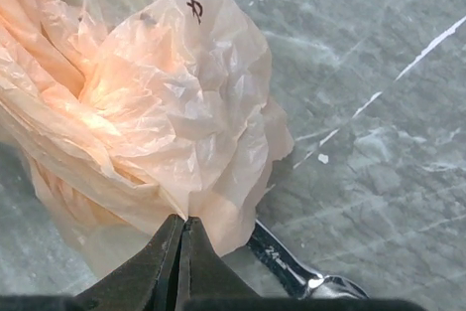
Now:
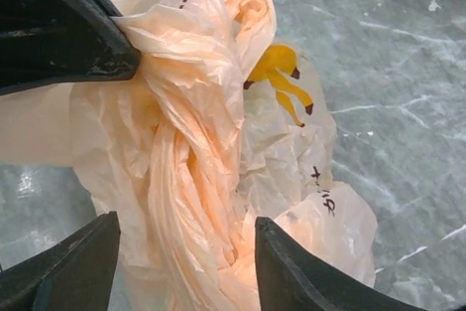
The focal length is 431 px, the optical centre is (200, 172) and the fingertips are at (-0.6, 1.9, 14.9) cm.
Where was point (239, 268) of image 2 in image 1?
[86, 92]
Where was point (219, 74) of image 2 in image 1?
out of view
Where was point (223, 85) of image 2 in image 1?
out of view
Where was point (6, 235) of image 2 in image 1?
out of view
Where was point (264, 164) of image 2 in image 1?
out of view
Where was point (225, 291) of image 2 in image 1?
[55, 109]
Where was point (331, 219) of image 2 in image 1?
[196, 24]
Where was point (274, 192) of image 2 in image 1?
[125, 8]
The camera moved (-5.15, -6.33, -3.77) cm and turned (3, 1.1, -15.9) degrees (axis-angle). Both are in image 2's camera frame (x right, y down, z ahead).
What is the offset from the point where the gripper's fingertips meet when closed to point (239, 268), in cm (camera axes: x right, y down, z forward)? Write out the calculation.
In image 1: (86, 92)
Lens distortion: small
With the camera's turn undone = (86, 92) rotated by (-3, -1.1, 15.9) degrees = (102, 85)
Shift in y = 85 - 268 = -183 px
Pixels from centre = 85 - 172 = -87 px
Depth = (focal length × move down - pixels from centre × move ahead) / shift = (431 × (-6.33) - (-87) × (-3.77)) / (-183) = (-2728.23 - 327.99) / (-183) = -3056.22 / (-183) = 16.7 cm
Right of the camera = (x - centre x) × depth / focal length = (239 - 200) × 16.7 / 431 = 1.5 cm
Down from the camera = (y - centre y) × depth / focal length = (268 - 172) × 16.7 / 431 = 3.7 cm
Offset = (right, down, depth) - fingertips = (1.5, 3.7, 16.7) - (-0.6, 1.9, 14.9) = (2.1, 1.8, 1.8) cm
Between the fingers? no
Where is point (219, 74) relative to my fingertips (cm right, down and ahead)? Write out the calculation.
In image 1: out of view, so can't triangulate
Depth ≈ 14.6 cm
Right of the camera = (x - centre x) × depth / focal length = (219 - 200) × 14.6 / 431 = 0.6 cm
Down from the camera = (y - centre y) × depth / focal length = (74 - 172) × 14.6 / 431 = -3.3 cm
Offset = (right, down, depth) - fingertips = (0.6, -3.3, 14.6) - (-0.6, 1.9, 14.9) = (1.2, -5.2, -0.3) cm
Between the fingers? no
